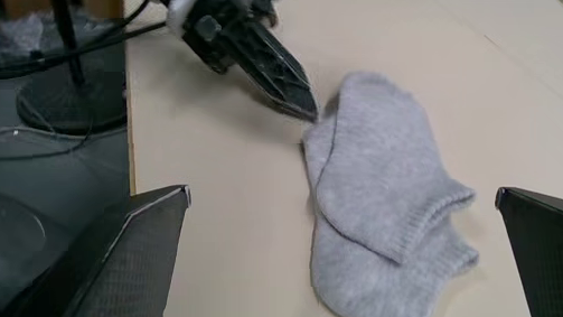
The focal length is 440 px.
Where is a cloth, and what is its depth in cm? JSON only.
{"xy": [387, 250], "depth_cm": 22.2}
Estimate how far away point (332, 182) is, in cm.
25.6
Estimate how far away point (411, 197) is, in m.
0.252
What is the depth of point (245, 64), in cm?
29.0
